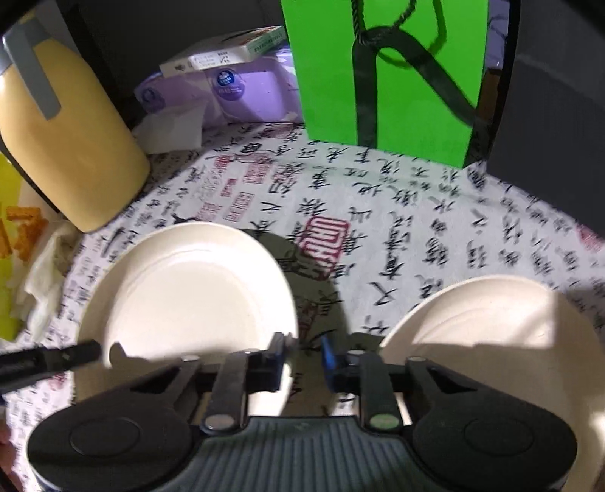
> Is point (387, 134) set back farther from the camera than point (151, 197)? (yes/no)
No
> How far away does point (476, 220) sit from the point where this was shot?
~0.206 m
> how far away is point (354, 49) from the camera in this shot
~0.184 m
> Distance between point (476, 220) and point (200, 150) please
~0.322 m
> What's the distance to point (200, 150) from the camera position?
~0.319 m
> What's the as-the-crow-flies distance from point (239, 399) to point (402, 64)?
~0.259 m
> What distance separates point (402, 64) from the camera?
~0.180 m
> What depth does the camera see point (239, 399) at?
~0.066 m
